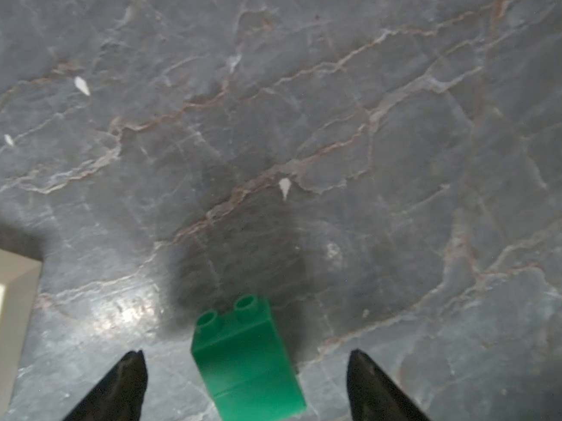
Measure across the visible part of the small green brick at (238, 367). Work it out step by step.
Physical size ≈ 3.0 cm
Edges: (204, 381), (284, 349)
Size in the image = √((284 − 204)² + (381 − 349)²) = 86 px
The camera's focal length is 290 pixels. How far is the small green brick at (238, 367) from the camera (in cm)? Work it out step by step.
Depth = focal length × physical size / size in the image = 290 × 3.0 / 86 = 10.1 cm
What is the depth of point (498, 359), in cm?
12.8
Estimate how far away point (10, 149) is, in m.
0.103
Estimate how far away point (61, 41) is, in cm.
9.8
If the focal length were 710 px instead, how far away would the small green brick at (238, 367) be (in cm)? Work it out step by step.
Depth = focal length × physical size / size in the image = 710 × 3.0 / 86 = 24.8 cm
